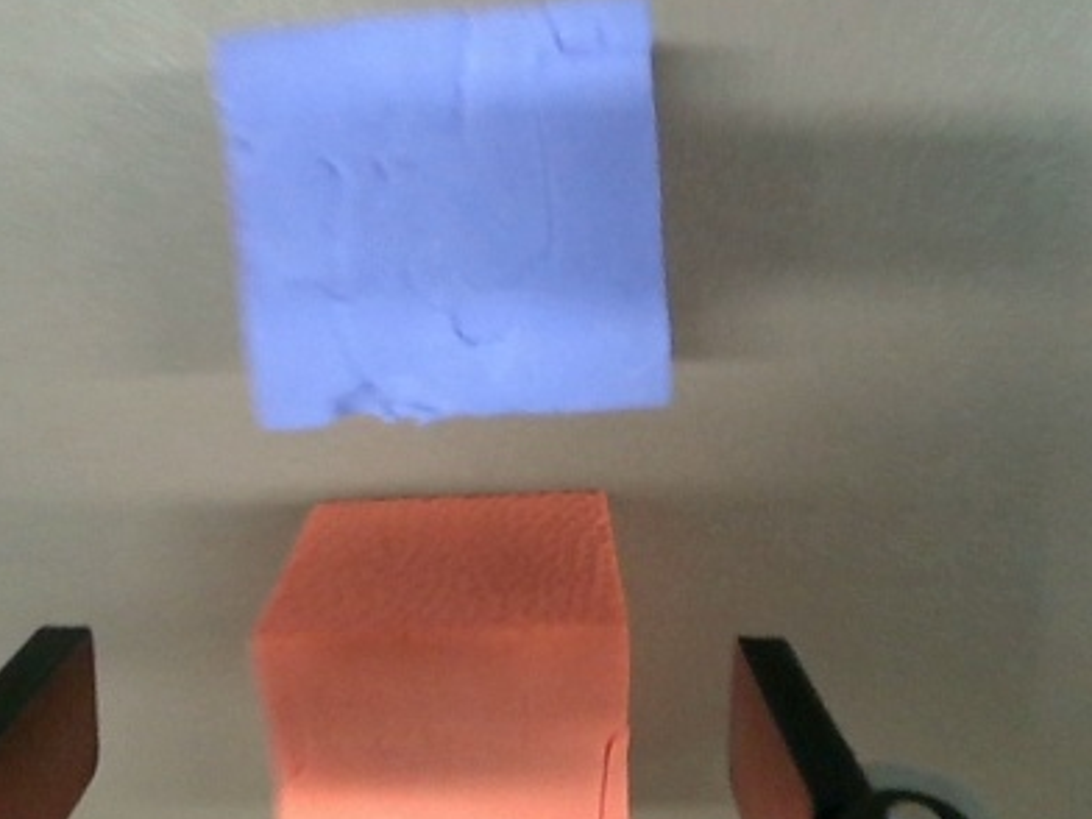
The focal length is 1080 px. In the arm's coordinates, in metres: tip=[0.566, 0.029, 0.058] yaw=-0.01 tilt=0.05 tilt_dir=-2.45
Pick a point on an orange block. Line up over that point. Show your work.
Orange block: pixel (438, 636)
Spot straight below the gripper: (416, 687)
Offset right in the image: about 0.004 m
Offset up in the image: about 0.008 m
Image right, in the arm's axes = (cos(yaw), sin(yaw)) = (cos(-0.01), sin(-0.01)) = (1.000, -0.010)
Image up, in the arm's axes = (-sin(yaw), cos(yaw)) = (0.010, 1.000)
Move = offset right * image right + offset up * image up = 0.004 * (1.000, -0.010) + 0.008 * (0.010, 1.000) = (0.004, 0.008) m
Goal = tip + move = (0.566, 0.029) + (0.004, 0.008) = (0.570, 0.037) m
Distance to move = sqrt(0.004^2 + 0.008^2) = 0.009 m
Lined up before moving (within 0.02 m)? 0.009 < 0.02, so yes
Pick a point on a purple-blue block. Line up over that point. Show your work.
Purple-blue block: pixel (447, 171)
Spot straight below the gripper: (416, 687)
Offset right in the image: about 0.006 m
Offset up in the image: about 0.079 m
Image right, in the arm's axes = (cos(yaw), sin(yaw)) = (cos(-0.01), sin(-0.01)) = (1.000, -0.010)
Image up, in the arm's axes = (-sin(yaw), cos(yaw)) = (0.010, 1.000)
Move = offset right * image right + offset up * image up = 0.006 * (1.000, -0.010) + 0.079 * (0.010, 1.000) = (0.007, 0.079) m
Goal = tip + move = (0.566, 0.029) + (0.007, 0.079) = (0.573, 0.108) m
Distance to move = sqrt(0.007^2 + 0.079^2) = 0.079 m
Lined up before moving (within 0.02 m)? 0.079 >= 0.02, so no
